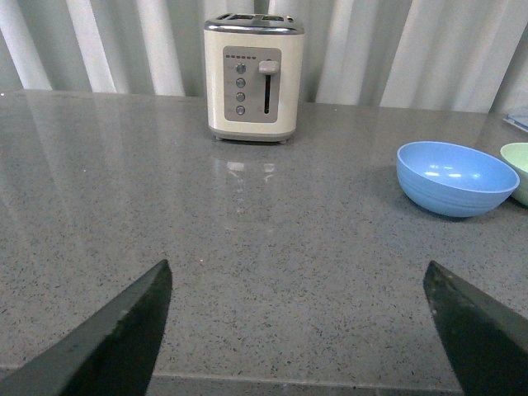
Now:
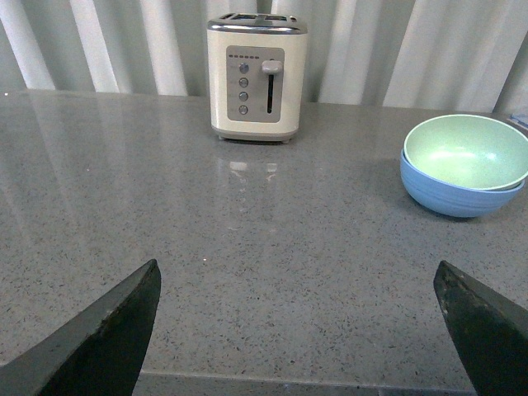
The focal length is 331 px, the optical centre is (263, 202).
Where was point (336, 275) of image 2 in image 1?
[332, 276]
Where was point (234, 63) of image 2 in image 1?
[231, 64]
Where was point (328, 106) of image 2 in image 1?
[325, 106]
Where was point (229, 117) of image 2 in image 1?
[226, 118]
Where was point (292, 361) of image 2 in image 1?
[288, 362]
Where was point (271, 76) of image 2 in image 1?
[267, 76]
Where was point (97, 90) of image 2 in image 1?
[94, 90]
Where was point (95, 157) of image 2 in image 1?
[91, 158]
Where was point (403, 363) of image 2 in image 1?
[399, 363]
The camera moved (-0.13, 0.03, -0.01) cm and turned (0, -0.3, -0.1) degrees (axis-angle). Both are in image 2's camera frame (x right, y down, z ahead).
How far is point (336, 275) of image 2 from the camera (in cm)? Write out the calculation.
Match in image 1: (332, 276)
Lens distortion: small
With the camera's turn undone = (332, 276) rotated by (0, 0.3, 0.1) degrees = (334, 276)
Parallax in x = 334 − 336 = -2 px, too small to triangulate
Depth ≈ 30.7 cm
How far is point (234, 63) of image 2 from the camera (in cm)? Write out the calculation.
Match in image 1: (231, 64)
Lens distortion: small
With the camera's turn undone = (231, 64) rotated by (0, 0.3, 0.1) degrees = (233, 64)
Parallax in x = 233 − 234 = -1 px, too small to triangulate
Depth ≈ 47.6 cm
